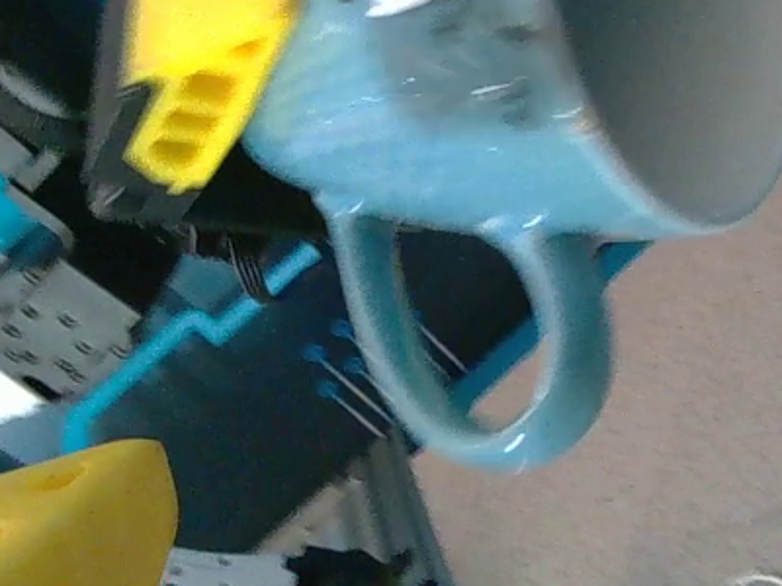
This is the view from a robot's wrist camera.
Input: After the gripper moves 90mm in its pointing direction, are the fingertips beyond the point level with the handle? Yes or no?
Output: yes
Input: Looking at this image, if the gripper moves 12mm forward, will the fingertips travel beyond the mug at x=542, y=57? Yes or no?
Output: no
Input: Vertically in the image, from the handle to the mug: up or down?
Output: up
